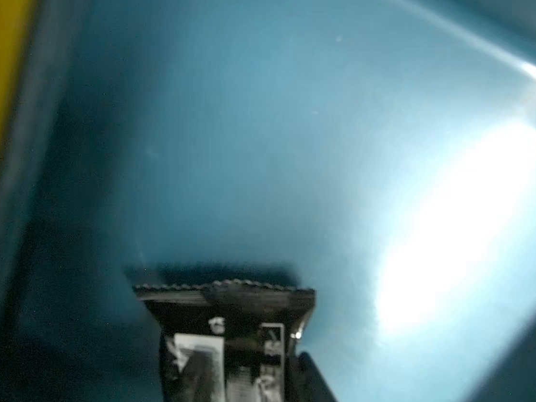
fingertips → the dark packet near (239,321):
1.4 cm
